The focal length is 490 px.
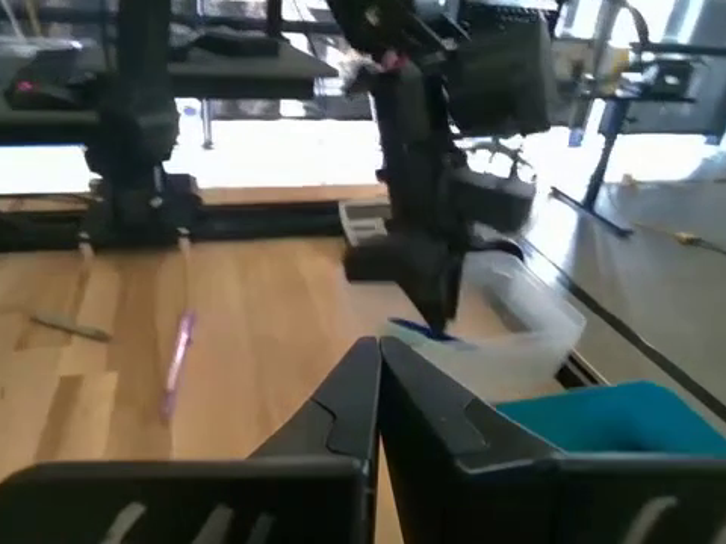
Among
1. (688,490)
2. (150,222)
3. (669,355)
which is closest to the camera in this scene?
(688,490)

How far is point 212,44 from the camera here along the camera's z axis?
944 mm

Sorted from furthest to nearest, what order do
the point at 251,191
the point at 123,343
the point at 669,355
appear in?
the point at 669,355 > the point at 251,191 > the point at 123,343

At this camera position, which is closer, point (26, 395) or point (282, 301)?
point (26, 395)

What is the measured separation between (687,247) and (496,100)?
9.820 ft

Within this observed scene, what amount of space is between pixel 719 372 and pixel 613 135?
1637 millimetres

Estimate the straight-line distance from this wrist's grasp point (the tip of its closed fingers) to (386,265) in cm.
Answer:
26.7

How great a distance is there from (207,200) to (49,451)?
1.305 feet

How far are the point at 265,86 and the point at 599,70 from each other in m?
2.262

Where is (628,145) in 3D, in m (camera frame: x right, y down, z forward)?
(2.111, -1.007, 4.020)

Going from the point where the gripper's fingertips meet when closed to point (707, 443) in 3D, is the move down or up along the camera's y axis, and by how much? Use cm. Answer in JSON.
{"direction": "down", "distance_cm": 8.5}

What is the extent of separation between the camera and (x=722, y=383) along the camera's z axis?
1.809 metres

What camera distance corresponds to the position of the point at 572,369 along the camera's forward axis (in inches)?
16.55

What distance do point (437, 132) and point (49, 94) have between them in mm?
724

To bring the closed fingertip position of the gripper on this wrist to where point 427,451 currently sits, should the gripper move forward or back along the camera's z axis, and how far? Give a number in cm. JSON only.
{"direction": "back", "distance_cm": 4.0}

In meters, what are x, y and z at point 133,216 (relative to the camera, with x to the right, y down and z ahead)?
(-0.260, -0.062, 0.541)

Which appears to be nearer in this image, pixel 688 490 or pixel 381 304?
pixel 688 490

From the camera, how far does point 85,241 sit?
52.0 cm

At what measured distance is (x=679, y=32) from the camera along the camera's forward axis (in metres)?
4.100

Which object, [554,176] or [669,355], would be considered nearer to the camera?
[669,355]

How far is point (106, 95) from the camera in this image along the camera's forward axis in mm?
485

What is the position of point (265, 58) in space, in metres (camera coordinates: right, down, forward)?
(-0.196, -0.427, 0.970)

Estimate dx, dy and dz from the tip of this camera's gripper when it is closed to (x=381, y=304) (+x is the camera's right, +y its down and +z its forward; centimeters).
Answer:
(1.4, 1.4, 39.0)

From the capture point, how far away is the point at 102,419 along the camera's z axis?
33.9 centimetres

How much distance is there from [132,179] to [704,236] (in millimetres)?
3315

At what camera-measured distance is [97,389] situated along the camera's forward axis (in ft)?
1.191

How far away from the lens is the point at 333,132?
358.2cm
